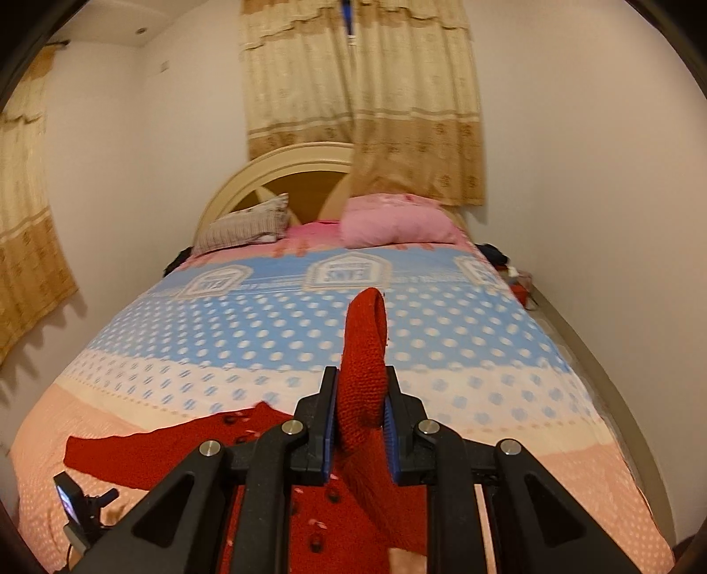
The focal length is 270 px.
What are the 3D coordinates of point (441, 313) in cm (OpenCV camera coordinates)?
(23.3, 2.5, 72.8)

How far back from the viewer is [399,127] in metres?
1.360

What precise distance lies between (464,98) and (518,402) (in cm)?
169.2

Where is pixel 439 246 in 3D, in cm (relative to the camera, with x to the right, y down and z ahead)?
(38.5, -26.9, 120.1)

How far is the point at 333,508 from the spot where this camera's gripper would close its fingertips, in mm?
312

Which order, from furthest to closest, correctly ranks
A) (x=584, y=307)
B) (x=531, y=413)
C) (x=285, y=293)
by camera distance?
(x=584, y=307), (x=285, y=293), (x=531, y=413)

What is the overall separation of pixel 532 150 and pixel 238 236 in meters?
2.003

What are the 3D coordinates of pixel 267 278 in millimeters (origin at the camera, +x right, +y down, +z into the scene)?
(-347, -100, 1029)

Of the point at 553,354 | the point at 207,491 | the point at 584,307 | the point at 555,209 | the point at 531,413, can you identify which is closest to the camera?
the point at 207,491

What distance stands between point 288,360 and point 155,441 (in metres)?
0.369

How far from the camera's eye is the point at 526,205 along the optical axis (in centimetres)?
153.9

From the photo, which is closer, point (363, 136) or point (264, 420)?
point (264, 420)

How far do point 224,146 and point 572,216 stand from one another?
2.317 meters

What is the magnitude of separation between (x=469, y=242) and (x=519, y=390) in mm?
1022

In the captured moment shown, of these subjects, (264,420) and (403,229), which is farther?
(403,229)

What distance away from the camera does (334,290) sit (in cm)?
89.2

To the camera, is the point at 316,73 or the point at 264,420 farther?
the point at 316,73

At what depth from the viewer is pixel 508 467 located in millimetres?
54

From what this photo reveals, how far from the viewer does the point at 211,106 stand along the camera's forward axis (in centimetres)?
135.7

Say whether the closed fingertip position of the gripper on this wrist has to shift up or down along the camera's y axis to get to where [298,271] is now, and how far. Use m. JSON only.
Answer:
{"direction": "up", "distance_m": 0.167}

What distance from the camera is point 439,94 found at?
4.014 feet

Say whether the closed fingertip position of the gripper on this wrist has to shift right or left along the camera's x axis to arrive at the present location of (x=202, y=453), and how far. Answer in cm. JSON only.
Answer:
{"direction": "left", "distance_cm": 4.5}

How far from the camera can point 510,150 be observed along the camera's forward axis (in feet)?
4.510

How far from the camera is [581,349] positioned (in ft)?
3.989

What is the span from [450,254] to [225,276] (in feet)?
3.276

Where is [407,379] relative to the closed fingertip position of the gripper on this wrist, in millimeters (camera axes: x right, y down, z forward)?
(102, 114, 400)

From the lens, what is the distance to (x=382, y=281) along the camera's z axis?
3.030 ft
